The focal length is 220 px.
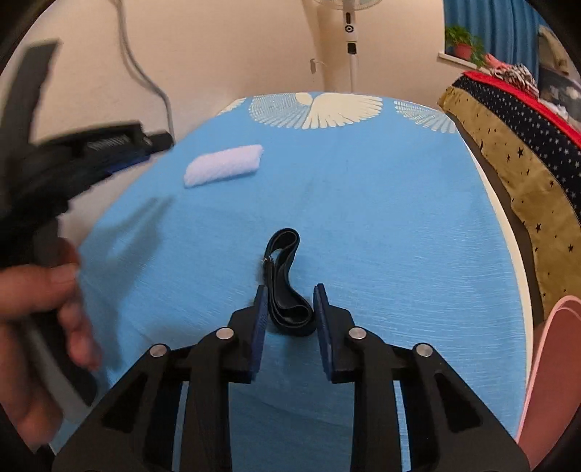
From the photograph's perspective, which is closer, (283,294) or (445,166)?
(283,294)

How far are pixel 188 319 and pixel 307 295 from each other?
83 millimetres

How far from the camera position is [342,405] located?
0.091 m

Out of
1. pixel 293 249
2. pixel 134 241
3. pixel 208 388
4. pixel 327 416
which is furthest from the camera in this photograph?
pixel 134 241

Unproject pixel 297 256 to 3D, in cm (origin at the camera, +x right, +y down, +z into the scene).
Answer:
(0.5, 1.3, 16.0)

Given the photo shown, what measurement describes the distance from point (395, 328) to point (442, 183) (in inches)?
6.51

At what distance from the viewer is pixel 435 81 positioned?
3.007 feet

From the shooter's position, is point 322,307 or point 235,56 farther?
point 235,56

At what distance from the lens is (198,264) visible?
6.51 inches

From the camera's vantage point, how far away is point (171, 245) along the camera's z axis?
18.2 centimetres

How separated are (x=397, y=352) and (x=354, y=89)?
134.4 centimetres

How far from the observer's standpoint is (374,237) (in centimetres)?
16.1

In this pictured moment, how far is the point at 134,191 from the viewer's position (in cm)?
25.1

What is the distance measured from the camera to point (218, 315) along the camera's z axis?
0.136m

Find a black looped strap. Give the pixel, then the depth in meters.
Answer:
(285, 287), 0.127 meters

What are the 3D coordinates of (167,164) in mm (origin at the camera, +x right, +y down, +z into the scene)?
(-183, -111, 285)

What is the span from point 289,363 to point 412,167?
226 mm

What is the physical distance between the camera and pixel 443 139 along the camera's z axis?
0.783 feet
